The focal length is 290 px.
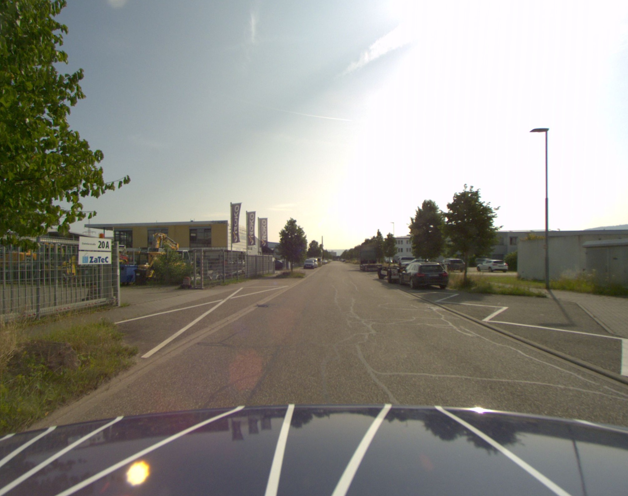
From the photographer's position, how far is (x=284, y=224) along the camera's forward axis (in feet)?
93.0

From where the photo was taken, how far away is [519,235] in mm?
61070

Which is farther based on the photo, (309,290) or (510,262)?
(510,262)

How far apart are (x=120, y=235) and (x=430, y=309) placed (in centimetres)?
4910

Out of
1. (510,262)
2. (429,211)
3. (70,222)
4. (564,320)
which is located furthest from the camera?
(510,262)

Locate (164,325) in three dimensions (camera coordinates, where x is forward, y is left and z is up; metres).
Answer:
(7.03, 3.89, -2.01)

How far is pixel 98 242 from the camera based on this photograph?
8.59m

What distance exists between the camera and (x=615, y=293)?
12736 millimetres

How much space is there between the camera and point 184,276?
18213 mm

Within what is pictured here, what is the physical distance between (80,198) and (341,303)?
9.58 meters

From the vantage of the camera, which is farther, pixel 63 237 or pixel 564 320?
pixel 564 320

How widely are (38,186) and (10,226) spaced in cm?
82

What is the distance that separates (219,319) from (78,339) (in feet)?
11.8

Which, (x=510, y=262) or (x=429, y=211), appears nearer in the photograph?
(x=429, y=211)

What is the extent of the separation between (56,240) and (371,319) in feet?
24.6

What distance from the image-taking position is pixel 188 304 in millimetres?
10409

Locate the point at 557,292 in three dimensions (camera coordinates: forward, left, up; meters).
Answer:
(14.80, -11.73, -2.22)

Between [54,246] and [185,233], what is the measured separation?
151ft

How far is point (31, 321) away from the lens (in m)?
6.16

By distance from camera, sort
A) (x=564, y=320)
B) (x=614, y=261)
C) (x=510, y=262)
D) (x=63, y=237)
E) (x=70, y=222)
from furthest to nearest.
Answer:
(x=510, y=262) → (x=614, y=261) → (x=564, y=320) → (x=70, y=222) → (x=63, y=237)

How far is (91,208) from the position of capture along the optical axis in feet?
10.9

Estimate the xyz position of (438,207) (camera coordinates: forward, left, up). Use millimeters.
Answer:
(23259, -9529, 3067)

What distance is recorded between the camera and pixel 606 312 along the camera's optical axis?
953cm
